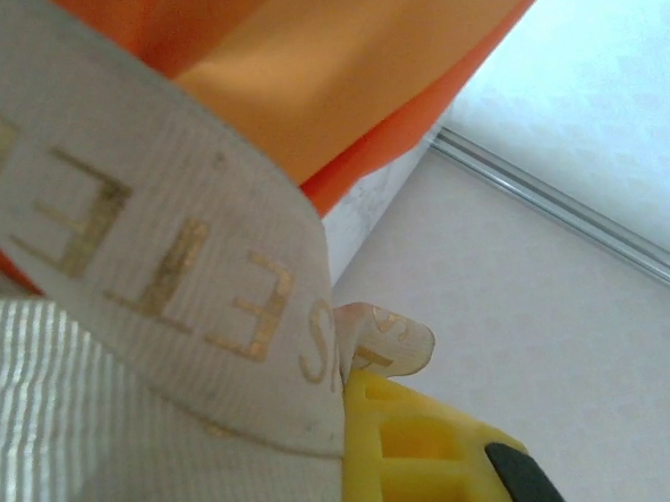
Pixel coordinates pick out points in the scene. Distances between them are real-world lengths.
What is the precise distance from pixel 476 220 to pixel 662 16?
0.369 m

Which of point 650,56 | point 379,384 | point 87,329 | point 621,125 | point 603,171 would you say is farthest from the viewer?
point 603,171

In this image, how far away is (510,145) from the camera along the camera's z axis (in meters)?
0.653

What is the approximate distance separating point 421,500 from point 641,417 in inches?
28.85

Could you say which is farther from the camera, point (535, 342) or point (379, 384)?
point (535, 342)

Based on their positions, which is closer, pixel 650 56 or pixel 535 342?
pixel 650 56

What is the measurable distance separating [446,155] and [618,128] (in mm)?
267

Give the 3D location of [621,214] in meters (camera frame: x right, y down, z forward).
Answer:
(0.412, -0.052, 0.629)

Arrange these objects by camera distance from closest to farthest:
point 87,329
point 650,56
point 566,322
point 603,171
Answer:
point 87,329, point 650,56, point 603,171, point 566,322

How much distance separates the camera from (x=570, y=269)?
0.677 m

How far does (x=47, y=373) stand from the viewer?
4.9 centimetres

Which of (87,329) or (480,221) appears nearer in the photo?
(87,329)

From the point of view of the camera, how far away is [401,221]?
0.709m

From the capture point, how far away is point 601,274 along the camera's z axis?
671 mm

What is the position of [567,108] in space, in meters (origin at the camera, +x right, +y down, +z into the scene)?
(0.275, -0.169, 0.521)

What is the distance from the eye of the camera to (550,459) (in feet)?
2.026

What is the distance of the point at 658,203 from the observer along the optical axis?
56.4 cm

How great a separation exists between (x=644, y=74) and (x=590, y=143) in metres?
0.132

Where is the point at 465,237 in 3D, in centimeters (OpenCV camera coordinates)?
(20.6, -2.1, 69.8)

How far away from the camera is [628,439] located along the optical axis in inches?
24.24

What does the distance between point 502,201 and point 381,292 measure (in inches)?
9.67

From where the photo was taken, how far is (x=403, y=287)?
0.686 m

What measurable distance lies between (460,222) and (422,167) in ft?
0.365
